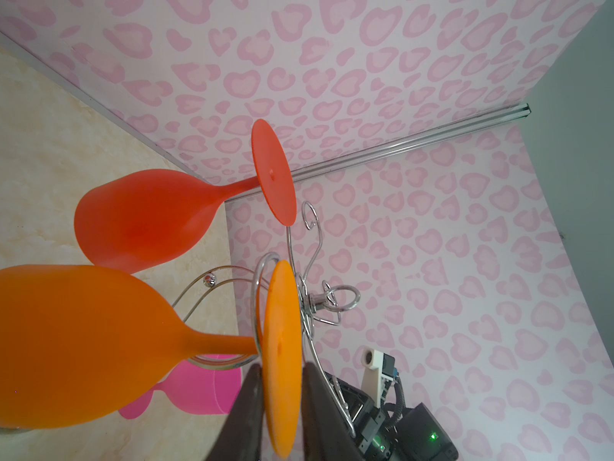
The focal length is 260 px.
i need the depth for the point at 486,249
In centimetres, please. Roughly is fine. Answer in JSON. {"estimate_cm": 79}
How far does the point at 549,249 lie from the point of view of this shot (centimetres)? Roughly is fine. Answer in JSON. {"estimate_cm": 77}
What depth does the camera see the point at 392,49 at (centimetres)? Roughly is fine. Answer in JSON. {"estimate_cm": 53}
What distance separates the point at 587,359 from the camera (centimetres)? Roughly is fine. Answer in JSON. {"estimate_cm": 72}
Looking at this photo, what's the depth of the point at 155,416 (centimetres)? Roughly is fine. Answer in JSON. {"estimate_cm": 42}
